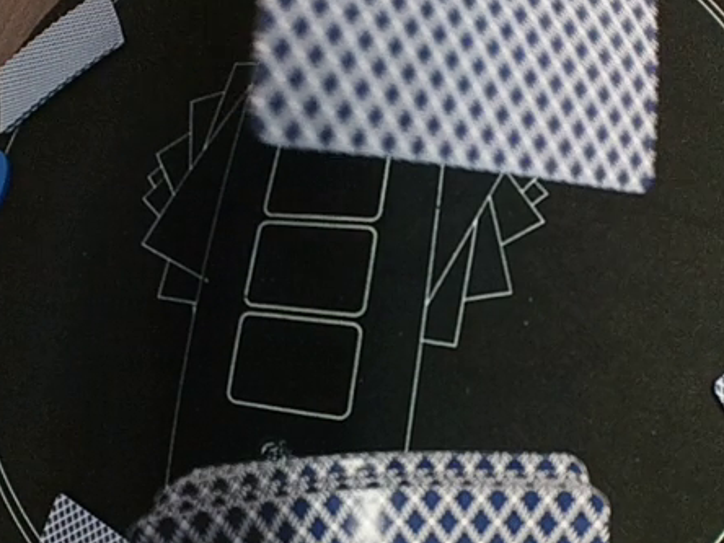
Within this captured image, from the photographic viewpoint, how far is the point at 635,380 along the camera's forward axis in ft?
0.533

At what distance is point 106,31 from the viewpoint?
0.264 metres

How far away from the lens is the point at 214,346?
0.195 metres

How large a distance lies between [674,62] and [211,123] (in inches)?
7.82

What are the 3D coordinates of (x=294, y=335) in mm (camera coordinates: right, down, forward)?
(-24, 22, 191)

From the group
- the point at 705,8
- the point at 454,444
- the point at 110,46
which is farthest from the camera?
the point at 110,46

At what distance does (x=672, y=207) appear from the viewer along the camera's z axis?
6.98 inches

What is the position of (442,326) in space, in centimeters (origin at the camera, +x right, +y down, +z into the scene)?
(2.7, 1.8, 18.1)

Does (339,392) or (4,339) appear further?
(4,339)

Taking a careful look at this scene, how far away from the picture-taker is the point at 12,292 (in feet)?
0.742

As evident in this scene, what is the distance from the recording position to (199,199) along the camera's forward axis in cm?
21.6

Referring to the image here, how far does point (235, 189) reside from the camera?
21.4 cm

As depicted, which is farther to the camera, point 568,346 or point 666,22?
point 666,22

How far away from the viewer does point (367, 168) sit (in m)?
0.205

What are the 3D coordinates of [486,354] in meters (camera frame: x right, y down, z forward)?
(0.041, 0.027, 0.175)

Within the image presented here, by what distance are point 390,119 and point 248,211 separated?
6.27 inches

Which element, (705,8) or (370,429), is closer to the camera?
(370,429)

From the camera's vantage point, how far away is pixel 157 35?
0.840ft

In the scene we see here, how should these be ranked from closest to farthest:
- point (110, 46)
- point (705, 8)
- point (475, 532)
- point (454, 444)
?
point (475, 532), point (454, 444), point (705, 8), point (110, 46)

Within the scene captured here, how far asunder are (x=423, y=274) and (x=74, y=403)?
0.150 m

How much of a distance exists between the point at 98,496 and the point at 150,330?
0.070 meters

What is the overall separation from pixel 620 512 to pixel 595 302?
0.071 m

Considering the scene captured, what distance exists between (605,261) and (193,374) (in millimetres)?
153
